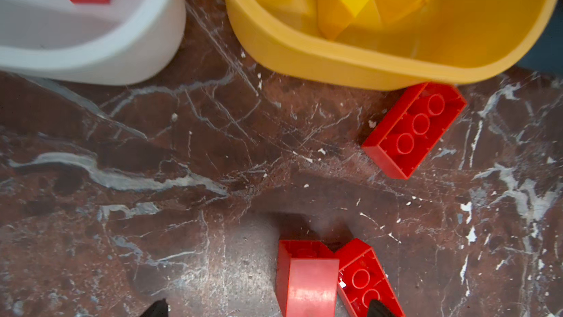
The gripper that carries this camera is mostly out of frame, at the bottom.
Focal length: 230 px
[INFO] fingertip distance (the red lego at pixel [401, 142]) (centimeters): 13.4
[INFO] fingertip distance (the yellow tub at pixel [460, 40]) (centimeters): 17.9
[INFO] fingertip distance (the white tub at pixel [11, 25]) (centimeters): 19.5
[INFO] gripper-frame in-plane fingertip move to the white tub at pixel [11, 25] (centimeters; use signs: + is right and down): (-13.8, -10.4)
